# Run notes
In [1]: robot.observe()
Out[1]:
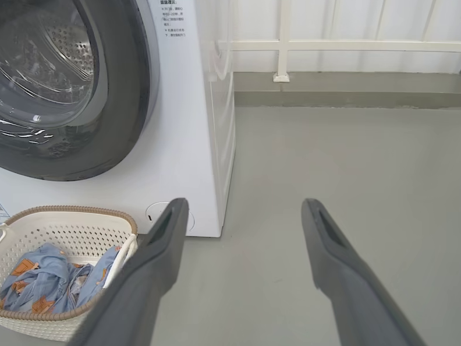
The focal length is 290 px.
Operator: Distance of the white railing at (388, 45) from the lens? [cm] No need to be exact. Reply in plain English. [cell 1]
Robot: The camera is separated from the white railing at (388, 45) by 110 cm.
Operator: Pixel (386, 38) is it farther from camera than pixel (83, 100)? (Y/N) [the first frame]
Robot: Y
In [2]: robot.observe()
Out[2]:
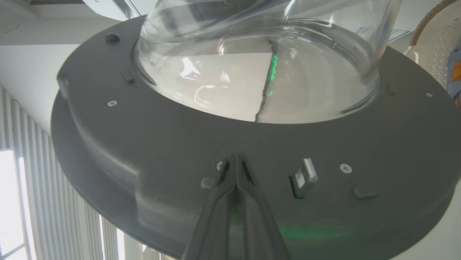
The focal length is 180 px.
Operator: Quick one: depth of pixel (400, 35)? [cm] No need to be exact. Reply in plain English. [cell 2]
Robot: From where the picture was taken, pixel (400, 35) is about 44 cm away.
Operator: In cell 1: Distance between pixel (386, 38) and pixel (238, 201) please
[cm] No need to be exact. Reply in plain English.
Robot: Measured point to point, pixel (386, 38) and pixel (238, 201) are 95 cm apart.
